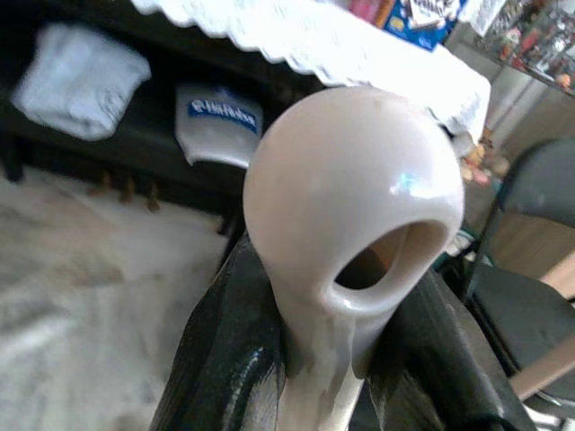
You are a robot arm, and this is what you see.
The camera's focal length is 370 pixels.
How far is point [123, 71] from me, looking through this camera?

69.0 cm.

Could you figure out which of point [483, 40] and point [532, 345] is farther away?

Point [483, 40], by depth.

Say the depth of point [353, 374].

Around 7.3 cm.

What's the range from the camera to point [10, 318]?

79.3 cm.

Along the viewing direction, how far away is point [510, 185]?

Its depth is about 80.3 cm.

Judging from the image, how far is point [483, 40] from point [123, 71]?

105.5 cm

